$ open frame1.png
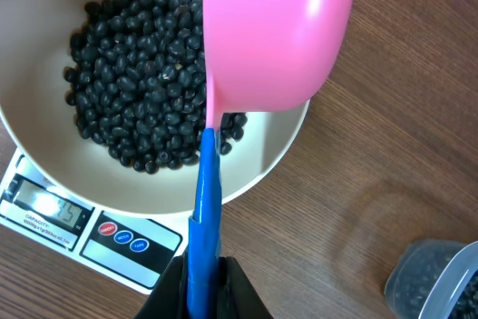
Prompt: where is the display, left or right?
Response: left

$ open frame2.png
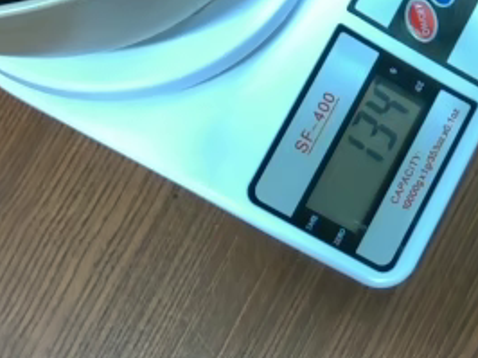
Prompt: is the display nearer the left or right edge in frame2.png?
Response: right

